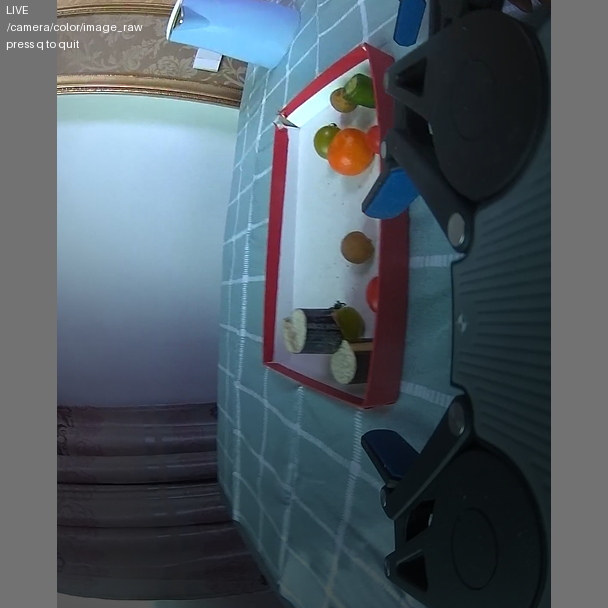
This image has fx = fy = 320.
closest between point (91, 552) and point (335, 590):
point (335, 590)
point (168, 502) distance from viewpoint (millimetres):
742
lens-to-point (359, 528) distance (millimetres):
239
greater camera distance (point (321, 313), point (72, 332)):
point (72, 332)
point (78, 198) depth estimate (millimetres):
893
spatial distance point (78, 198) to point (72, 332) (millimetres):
509
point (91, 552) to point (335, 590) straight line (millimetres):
783
